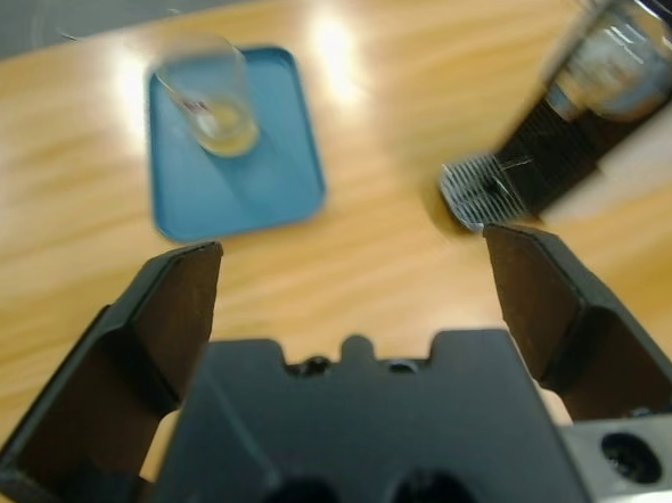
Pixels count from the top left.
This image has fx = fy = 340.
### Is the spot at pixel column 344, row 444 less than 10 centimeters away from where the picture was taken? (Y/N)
Y

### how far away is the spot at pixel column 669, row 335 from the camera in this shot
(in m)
0.315 meters

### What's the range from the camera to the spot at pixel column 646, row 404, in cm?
5.8 centimeters

